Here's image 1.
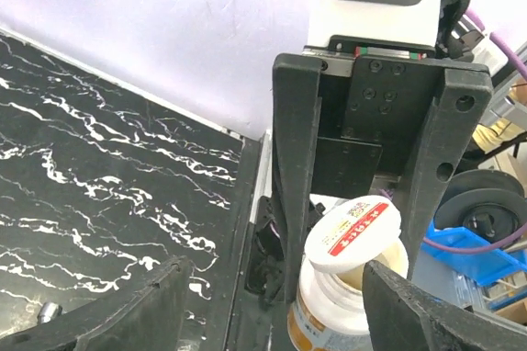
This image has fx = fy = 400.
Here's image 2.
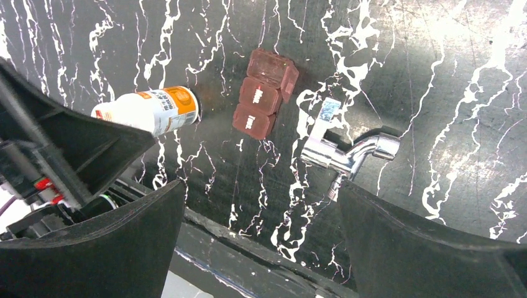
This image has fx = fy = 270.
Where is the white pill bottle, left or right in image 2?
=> Left
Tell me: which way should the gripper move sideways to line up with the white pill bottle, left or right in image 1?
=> Right
